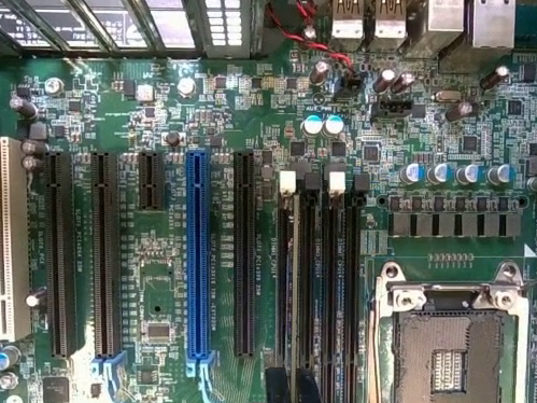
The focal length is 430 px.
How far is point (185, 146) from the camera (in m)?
0.190
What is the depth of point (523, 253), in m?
0.196
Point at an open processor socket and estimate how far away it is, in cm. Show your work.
Pixel: (449, 360)
Endpoints: (369, 356), (527, 357)
Apparent size = sqrt((527 - 369)**2 + (357 - 356)**2) = 158 px
Physical size ~ 7.6 cm
Distance from the camera = focal length * physical size / apparent size = 430 * 7.6 / 158 = 20.7 cm
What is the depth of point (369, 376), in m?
0.196
